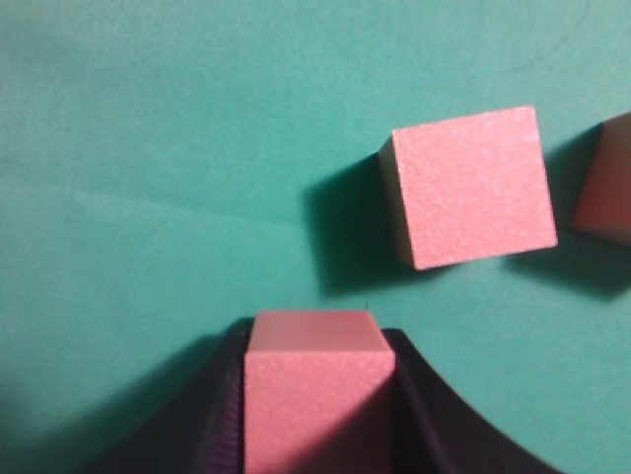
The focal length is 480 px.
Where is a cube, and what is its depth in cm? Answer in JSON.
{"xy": [465, 180], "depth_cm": 10.4}
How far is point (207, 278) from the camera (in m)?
0.136
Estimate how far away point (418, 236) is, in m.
0.104
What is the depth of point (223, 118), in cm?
13.5
